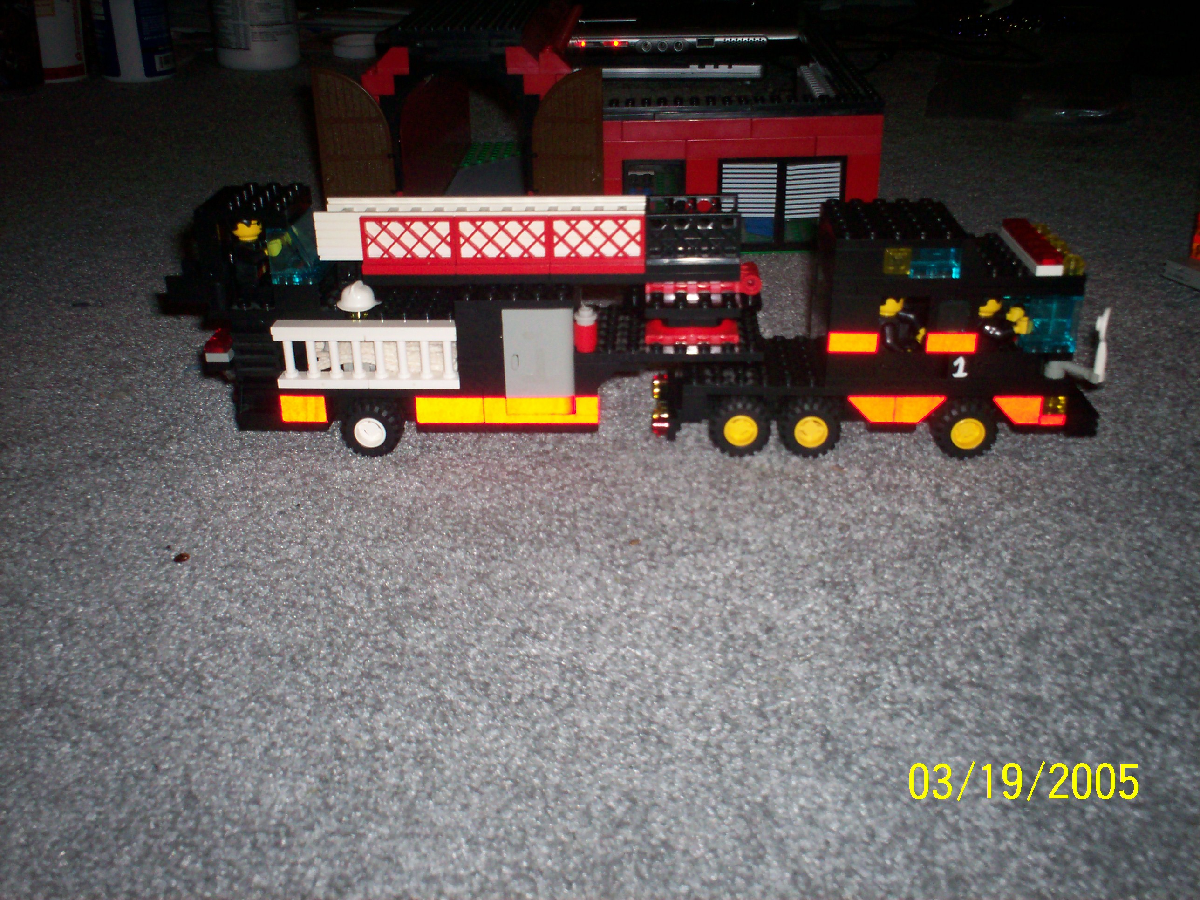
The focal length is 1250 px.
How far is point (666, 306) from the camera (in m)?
0.42
